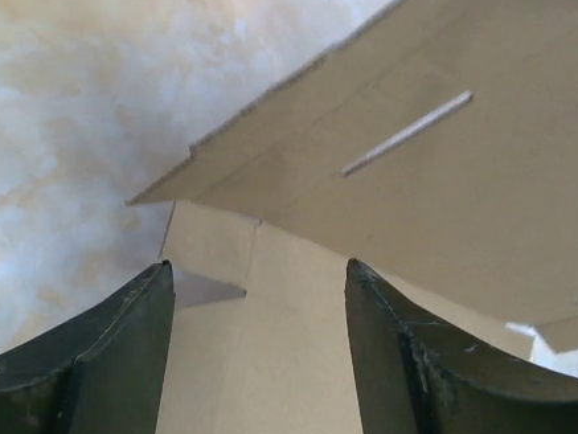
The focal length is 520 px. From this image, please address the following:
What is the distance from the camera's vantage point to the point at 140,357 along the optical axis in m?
0.108

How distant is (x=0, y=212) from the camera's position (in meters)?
0.190

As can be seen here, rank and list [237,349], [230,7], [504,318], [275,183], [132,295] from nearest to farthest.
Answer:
[132,295], [275,183], [237,349], [230,7], [504,318]

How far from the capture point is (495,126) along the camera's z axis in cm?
16.5

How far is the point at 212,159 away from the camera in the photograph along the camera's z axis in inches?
6.43

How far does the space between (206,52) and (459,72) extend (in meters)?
0.159

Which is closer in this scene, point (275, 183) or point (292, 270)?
point (275, 183)

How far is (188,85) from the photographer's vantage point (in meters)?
0.255

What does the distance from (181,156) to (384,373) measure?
16.9cm

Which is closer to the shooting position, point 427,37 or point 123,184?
point 427,37

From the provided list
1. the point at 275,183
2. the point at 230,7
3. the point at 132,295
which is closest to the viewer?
the point at 132,295

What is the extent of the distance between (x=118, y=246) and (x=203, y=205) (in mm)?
54

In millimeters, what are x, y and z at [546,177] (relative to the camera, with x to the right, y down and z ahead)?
(92, -14, 190)

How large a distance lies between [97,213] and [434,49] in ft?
0.487

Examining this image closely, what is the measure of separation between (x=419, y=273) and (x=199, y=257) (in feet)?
0.384

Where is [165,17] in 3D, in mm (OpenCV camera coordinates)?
(-62, -101, 256)

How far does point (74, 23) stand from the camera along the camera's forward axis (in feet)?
0.738

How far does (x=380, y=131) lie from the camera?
16.3 cm

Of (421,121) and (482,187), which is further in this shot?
(482,187)

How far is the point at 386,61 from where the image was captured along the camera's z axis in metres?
0.136

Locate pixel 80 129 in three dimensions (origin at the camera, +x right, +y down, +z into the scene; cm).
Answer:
(-9.0, -3.8, 21.7)

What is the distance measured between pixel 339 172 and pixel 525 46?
0.222ft

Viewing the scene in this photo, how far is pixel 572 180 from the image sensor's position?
0.629 ft
